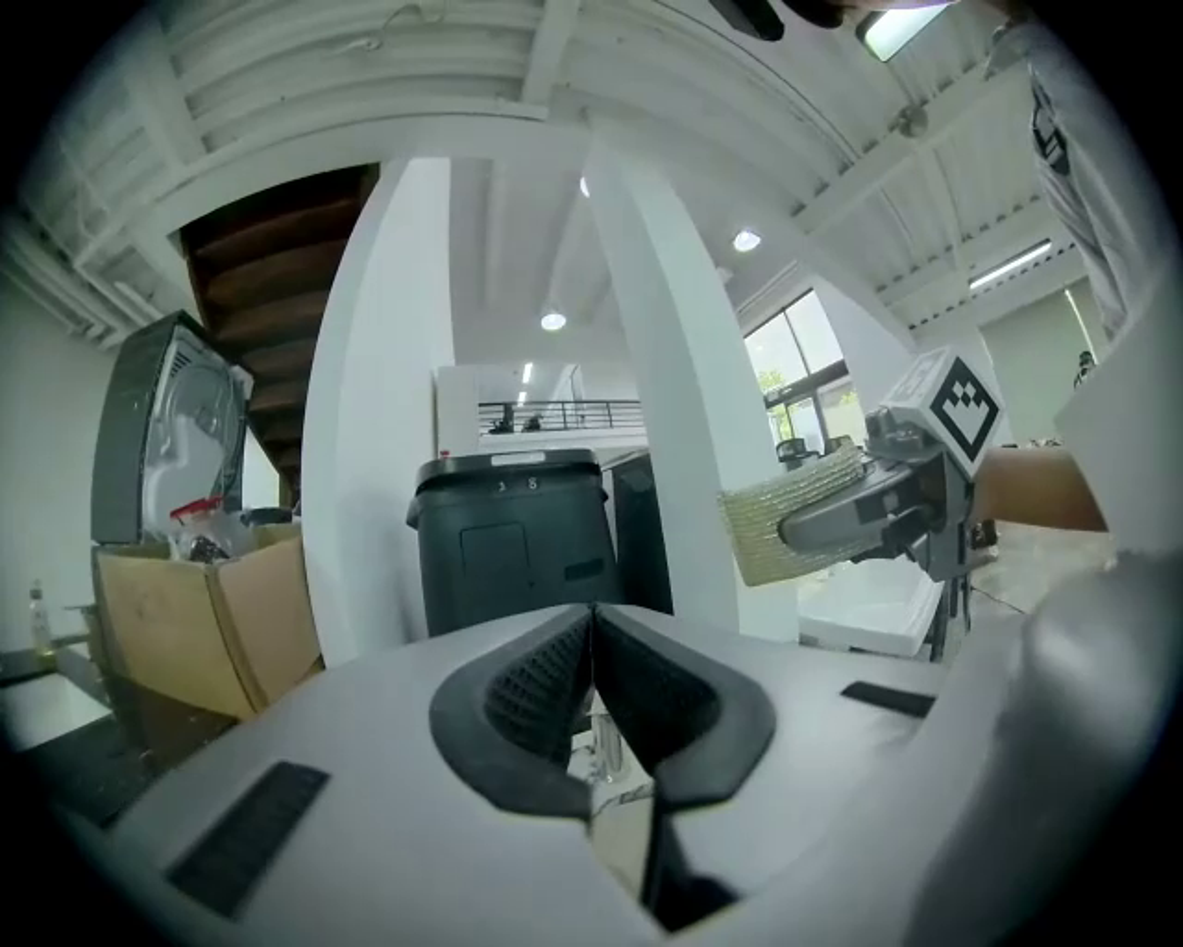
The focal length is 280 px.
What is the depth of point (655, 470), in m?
0.75
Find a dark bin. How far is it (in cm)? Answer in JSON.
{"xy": [514, 537], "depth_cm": 69.4}
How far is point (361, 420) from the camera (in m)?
0.66
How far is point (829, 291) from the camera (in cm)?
342.2
